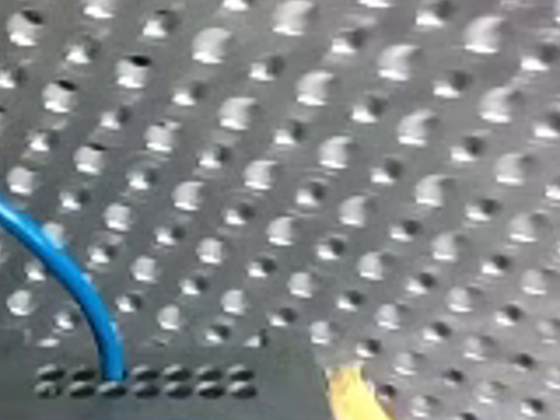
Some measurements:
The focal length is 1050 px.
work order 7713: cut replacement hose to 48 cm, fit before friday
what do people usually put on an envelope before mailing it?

a postage stamp

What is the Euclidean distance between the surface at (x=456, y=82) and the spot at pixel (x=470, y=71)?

0.005 meters.

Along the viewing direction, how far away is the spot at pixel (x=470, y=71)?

0.263 meters.

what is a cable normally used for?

it's normally used to carry power or signals between devices.

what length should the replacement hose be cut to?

48 cm

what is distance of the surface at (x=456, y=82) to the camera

0.267 meters.

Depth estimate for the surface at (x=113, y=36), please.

0.251 meters.

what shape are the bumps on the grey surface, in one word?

round

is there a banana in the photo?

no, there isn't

